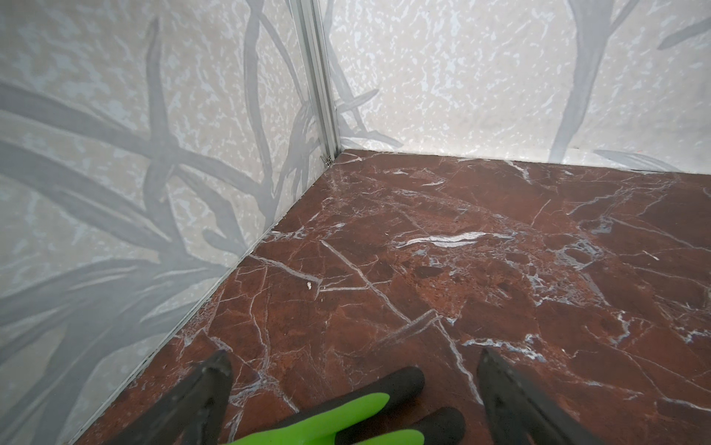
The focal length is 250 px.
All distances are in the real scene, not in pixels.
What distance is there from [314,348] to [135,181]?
0.233 meters

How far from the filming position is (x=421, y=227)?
300 mm

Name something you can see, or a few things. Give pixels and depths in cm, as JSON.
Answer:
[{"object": "green glove", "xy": [347, 417], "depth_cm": 15.4}]

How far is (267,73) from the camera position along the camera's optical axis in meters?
0.372

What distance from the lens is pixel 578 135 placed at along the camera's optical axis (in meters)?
0.363

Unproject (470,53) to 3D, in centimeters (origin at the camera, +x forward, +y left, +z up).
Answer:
(36.0, -16.9, 22.8)

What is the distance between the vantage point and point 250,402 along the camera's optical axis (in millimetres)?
187

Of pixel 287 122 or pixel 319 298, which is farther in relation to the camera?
pixel 287 122

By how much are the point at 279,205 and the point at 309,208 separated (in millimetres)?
103

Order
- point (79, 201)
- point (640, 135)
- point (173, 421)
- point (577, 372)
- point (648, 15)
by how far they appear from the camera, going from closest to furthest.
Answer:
point (173, 421) < point (577, 372) < point (79, 201) < point (648, 15) < point (640, 135)

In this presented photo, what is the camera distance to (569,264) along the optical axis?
0.235 metres

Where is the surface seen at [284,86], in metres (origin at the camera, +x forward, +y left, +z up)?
(0.406, 0.113, 0.206)

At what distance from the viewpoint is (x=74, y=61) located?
0.200 metres

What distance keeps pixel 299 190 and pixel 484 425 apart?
41.6 cm

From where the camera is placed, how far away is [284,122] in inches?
16.53

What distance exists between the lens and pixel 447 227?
295 mm

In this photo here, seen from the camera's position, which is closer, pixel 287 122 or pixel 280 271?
pixel 280 271

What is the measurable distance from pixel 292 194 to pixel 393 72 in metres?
0.264
